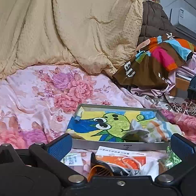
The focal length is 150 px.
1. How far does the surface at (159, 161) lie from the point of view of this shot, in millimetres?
333 millimetres
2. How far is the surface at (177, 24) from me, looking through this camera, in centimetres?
153.6 centimetres
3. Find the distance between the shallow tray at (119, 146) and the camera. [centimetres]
42.0 centimetres
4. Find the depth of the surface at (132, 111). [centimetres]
66.6 centimetres
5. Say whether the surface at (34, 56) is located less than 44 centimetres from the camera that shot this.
No
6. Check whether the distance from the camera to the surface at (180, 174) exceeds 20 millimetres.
Yes
